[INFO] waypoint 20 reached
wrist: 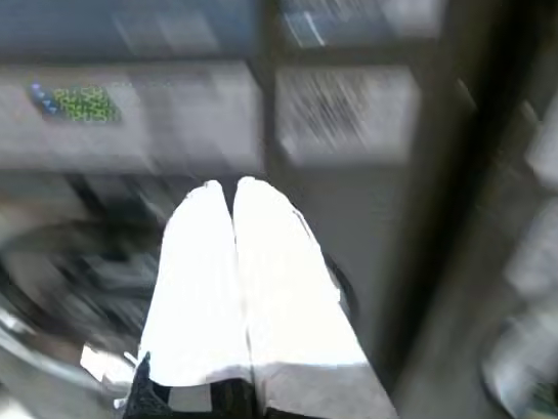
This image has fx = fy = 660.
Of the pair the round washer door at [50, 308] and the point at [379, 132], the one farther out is the round washer door at [50, 308].
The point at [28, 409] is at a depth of 123.7 centimeters.
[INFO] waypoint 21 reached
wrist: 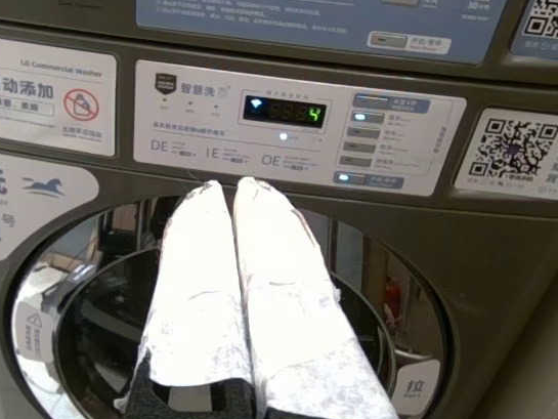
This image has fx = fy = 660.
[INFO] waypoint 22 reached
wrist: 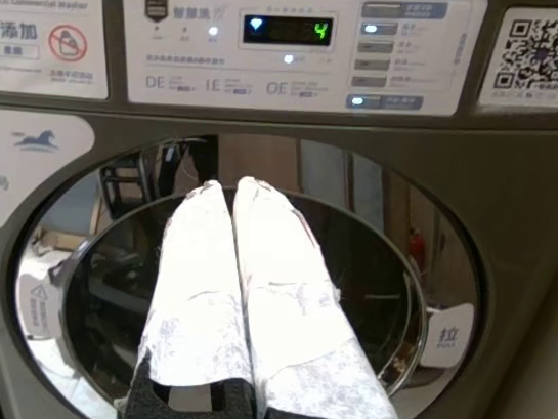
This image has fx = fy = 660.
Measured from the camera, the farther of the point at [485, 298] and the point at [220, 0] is the point at [485, 298].
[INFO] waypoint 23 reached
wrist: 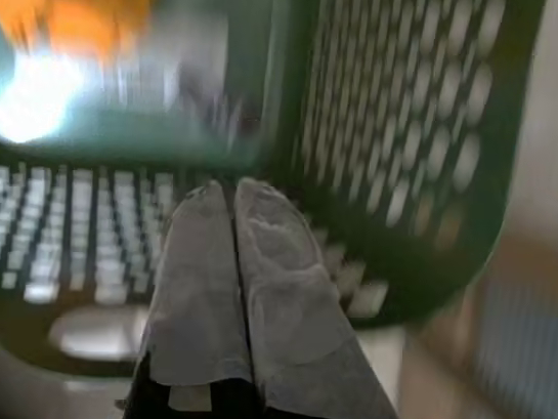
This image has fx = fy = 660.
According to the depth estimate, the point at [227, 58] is 62.6 centimeters from the camera.
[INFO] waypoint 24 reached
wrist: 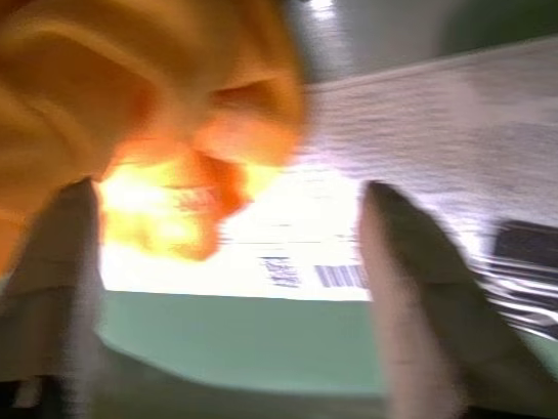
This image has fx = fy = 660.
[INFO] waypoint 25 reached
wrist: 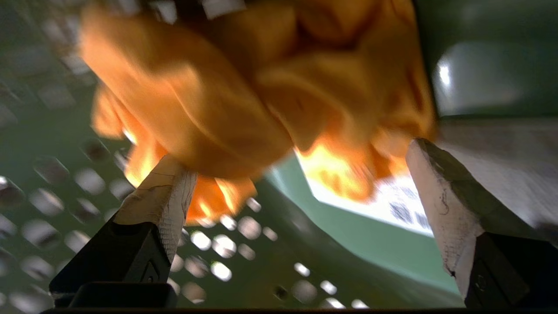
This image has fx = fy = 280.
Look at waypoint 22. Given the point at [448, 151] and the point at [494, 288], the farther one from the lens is the point at [494, 288].
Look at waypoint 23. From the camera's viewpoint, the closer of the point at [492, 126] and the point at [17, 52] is the point at [492, 126].
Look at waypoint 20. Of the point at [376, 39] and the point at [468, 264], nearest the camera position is the point at [376, 39].
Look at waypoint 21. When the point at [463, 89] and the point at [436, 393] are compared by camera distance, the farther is the point at [436, 393].
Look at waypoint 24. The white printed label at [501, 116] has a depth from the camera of 15.4 centimeters.
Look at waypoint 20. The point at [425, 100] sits 54.5 centimeters from the camera.
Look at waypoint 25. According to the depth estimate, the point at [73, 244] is 21.6 centimeters from the camera.
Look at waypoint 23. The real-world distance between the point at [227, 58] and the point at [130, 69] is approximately 9.0 centimeters.
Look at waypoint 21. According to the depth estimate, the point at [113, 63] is 56.2 centimeters from the camera.
